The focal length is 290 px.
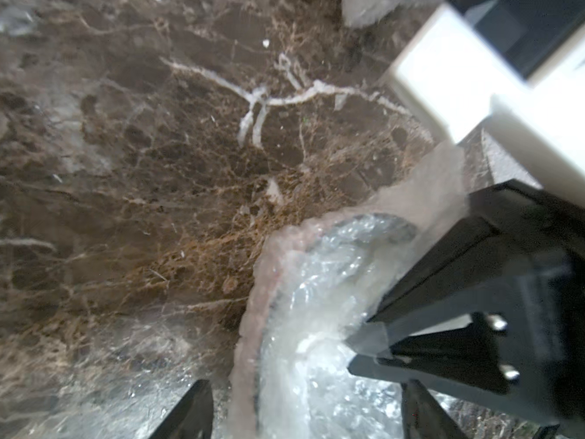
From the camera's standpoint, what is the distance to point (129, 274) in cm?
13.3

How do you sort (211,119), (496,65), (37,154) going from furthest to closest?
(211,119) → (37,154) → (496,65)

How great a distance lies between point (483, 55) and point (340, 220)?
0.215 ft

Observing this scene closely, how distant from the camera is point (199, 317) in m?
0.147

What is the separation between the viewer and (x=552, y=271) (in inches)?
3.35

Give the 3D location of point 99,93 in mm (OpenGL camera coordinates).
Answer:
(-81, 50, -130)

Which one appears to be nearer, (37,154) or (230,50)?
(37,154)

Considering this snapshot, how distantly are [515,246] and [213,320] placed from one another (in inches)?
5.26

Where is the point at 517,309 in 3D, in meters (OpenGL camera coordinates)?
(0.073, -0.028, -0.091)

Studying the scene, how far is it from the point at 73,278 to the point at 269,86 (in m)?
0.128

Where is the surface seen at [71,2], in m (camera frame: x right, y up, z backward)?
(-0.089, 0.082, -0.126)

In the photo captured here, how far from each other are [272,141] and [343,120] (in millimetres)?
55

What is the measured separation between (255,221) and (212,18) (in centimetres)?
9.8

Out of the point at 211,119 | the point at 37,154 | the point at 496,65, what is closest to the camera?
the point at 496,65

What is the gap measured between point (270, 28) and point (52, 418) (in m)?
0.200

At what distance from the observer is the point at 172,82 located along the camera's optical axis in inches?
5.66

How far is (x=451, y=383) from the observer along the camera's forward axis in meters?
0.114

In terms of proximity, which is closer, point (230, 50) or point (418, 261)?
point (418, 261)

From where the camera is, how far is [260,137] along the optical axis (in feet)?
0.541

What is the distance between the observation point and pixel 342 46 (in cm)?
19.5

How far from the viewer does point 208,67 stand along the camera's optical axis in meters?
0.152

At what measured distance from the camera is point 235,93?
158 mm
